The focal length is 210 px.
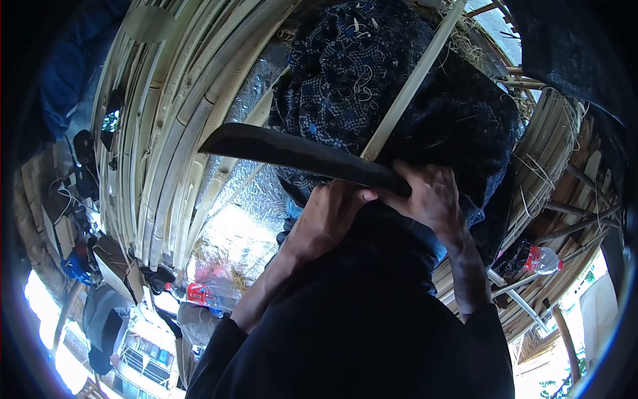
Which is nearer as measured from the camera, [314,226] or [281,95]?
[314,226]

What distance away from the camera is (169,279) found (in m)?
0.612

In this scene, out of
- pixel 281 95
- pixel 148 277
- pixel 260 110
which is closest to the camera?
pixel 281 95

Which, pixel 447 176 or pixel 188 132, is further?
pixel 188 132

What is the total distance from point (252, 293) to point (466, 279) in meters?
0.373

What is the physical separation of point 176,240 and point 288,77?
0.532 metres

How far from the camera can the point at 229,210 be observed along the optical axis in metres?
0.462

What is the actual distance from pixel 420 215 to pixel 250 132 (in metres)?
0.254

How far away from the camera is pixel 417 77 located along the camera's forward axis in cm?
22.4

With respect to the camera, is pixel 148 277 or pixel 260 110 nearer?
pixel 260 110

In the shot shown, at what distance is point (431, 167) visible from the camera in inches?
10.13

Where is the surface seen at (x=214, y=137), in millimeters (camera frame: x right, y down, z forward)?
(-133, -83, 211)

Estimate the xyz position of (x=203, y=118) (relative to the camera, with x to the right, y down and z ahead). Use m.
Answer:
(-0.236, -0.171, 0.322)

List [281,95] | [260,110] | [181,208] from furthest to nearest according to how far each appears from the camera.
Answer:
[181,208] > [260,110] > [281,95]

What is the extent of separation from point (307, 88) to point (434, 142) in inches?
8.64

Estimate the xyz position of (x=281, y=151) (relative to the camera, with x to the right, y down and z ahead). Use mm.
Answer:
(-51, -65, 235)

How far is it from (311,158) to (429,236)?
24.2 cm

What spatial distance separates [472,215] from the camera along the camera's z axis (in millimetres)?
331

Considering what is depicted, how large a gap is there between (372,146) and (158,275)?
0.895 metres

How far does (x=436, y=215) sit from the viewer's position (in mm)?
265

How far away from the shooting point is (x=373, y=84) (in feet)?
0.771

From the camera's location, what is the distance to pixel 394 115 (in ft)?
0.814

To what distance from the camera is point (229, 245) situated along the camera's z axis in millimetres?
549
